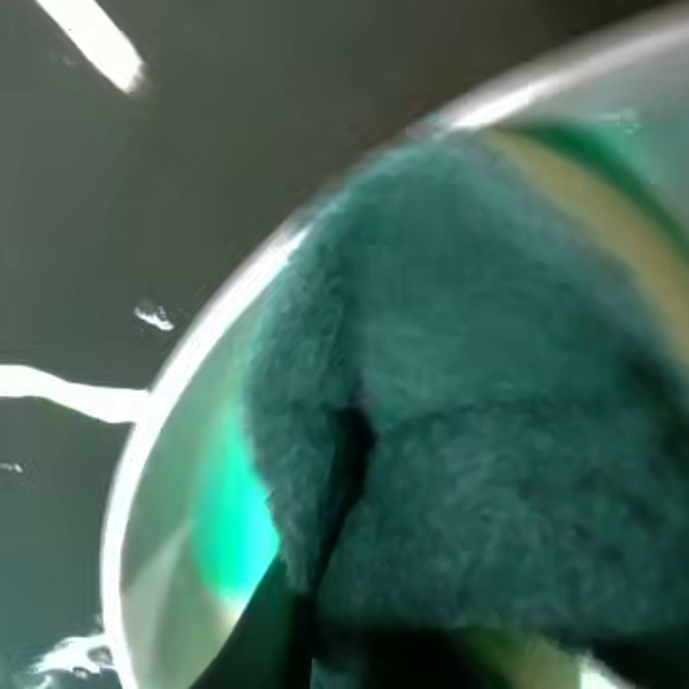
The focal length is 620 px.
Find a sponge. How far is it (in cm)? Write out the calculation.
Position in the image: (521, 443)
Edges: (536, 133), (536, 638)
Apparent size = 638 - 133 = 505 px
Real size ~ 5.6 cm
Depth = focal length * real size / apparent size = 620 * 5.6 / 505 = 6.9 cm
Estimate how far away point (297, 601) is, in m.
0.070
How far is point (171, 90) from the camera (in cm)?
7.6
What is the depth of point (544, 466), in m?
0.066
